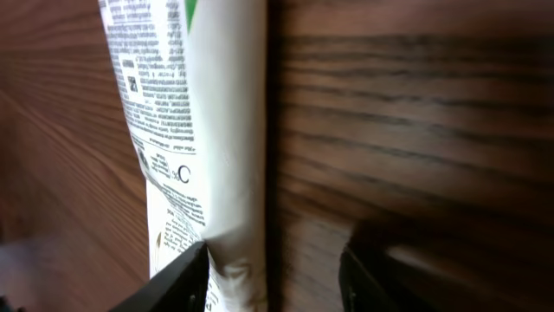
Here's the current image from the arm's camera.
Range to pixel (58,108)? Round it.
~20 centimetres

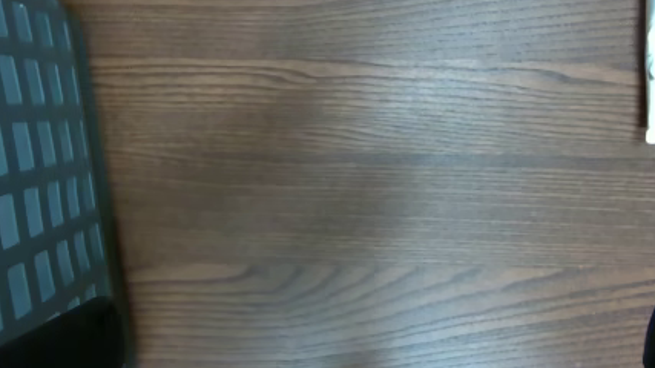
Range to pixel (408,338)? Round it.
~41 centimetres

